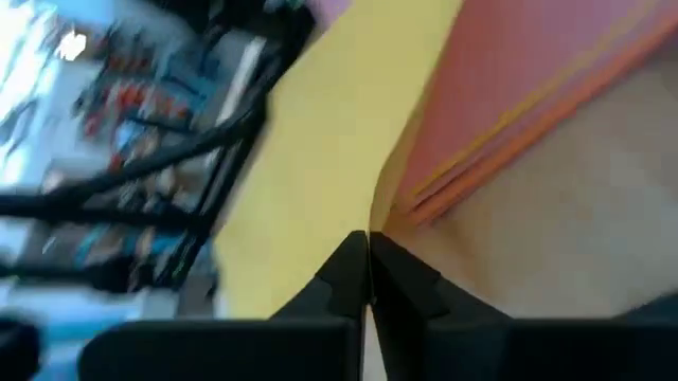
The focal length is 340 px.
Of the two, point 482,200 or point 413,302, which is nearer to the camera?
point 413,302

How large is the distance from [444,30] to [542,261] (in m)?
0.142

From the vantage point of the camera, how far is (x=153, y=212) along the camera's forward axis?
528 millimetres

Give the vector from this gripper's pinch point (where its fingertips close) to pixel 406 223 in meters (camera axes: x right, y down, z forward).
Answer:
(0.031, 0.002, 0.103)

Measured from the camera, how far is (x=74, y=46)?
1612mm

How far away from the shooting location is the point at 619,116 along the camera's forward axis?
12.8 cm

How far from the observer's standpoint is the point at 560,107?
0.143 metres

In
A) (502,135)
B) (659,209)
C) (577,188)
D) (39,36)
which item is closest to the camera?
(659,209)

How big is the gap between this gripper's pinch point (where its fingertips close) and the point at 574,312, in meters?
0.088

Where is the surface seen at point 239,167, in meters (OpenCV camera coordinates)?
(-0.140, -0.033, 0.486)

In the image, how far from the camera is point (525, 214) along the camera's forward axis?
15.3 centimetres

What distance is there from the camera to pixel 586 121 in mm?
137

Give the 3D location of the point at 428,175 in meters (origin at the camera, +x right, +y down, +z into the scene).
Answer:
(0.052, -0.009, 0.199)

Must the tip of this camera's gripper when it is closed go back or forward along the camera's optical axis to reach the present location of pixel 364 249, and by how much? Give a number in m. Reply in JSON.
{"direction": "back", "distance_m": 0.022}

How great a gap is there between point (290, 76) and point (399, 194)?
21.5 cm

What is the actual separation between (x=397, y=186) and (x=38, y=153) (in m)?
1.999

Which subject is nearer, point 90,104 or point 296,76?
point 296,76

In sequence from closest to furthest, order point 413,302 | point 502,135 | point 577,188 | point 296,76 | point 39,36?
point 413,302 < point 577,188 < point 502,135 < point 296,76 < point 39,36

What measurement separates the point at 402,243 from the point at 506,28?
13.2 cm

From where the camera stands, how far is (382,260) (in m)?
0.082

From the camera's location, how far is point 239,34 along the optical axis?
0.335 metres

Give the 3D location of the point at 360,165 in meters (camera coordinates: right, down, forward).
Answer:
(0.017, -0.019, 0.259)

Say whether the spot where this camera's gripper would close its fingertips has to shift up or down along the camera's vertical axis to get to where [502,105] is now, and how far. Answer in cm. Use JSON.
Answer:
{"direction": "up", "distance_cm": 6.0}

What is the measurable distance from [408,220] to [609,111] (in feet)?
0.367

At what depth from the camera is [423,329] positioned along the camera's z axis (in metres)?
0.060

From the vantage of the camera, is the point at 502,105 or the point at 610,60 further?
the point at 502,105

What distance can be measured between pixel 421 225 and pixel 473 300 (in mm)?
144
